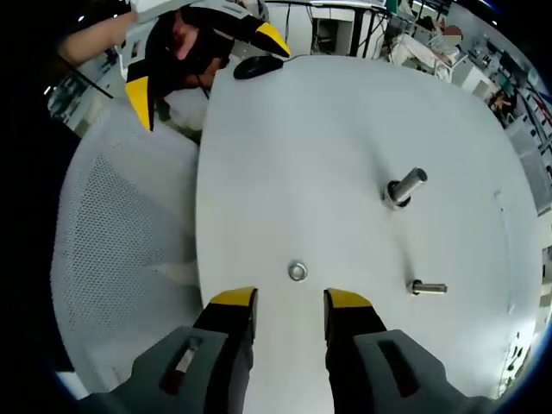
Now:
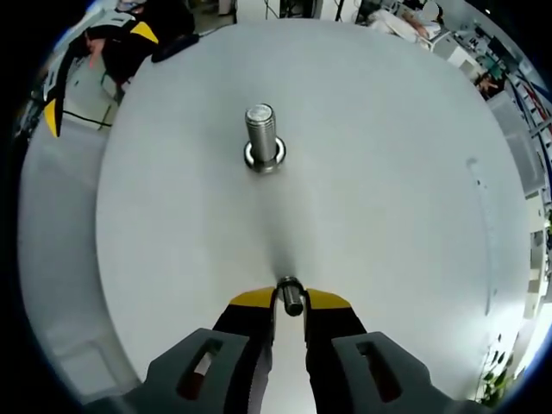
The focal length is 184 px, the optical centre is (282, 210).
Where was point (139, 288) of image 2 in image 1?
[276, 310]
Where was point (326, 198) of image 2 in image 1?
[427, 227]
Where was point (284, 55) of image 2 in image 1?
[374, 102]
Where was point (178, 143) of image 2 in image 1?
[314, 172]
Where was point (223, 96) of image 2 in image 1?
[343, 135]
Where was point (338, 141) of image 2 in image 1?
[428, 185]
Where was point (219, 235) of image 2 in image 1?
[368, 254]
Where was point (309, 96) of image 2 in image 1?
[404, 146]
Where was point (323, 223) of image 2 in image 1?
[427, 244]
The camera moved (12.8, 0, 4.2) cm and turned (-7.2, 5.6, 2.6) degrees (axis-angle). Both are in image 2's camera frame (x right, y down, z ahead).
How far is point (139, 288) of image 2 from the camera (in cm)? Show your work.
Same point in image 1: (276, 310)
Lens distortion: too large to triangulate
Depth by eye ~ 13.3 cm
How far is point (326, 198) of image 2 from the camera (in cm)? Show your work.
Same point in image 1: (427, 227)
Lens distortion: too large to triangulate
Depth by eye ~ 15.5 cm
